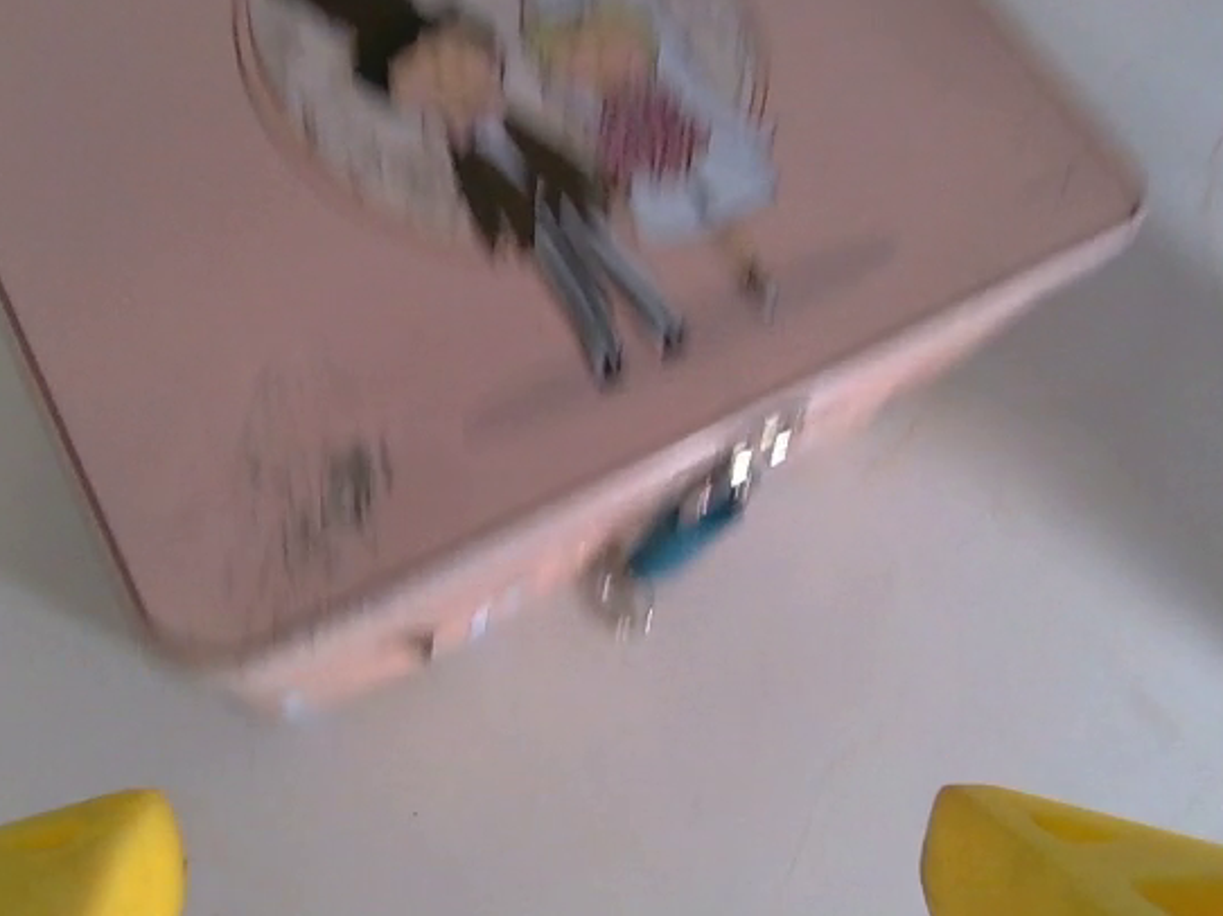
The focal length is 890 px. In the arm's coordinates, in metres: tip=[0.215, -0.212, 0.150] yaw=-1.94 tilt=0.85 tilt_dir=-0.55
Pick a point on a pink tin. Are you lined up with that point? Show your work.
Pink tin: pixel (267, 260)
Where the gripper would land if lowered straight down: (443, 848)
Error right in the image ≈ -0.044 m
Error up in the image ≈ 0.102 m
Image right, in the arm's axes = (cos(yaw), sin(yaw)) = (cos(-1.94), sin(-1.94)) = (-0.361, -0.933)
Image up, in the arm's axes = (-sin(yaw), cos(yaw)) = (0.933, -0.361)
Move = error right × image right + error up × image up = -0.044 × (-0.361, -0.933) + 0.102 × (0.933, -0.361) = (0.111, 0.004) m
Goal = tip + move = (0.215, -0.212) + (0.111, 0.004) = (0.326, -0.208) m
Distance to move = √(0.111² + 0.004²) = 0.111 m
Lined up (within 0.02 m)? 0.111 ≥ 0.02, so no
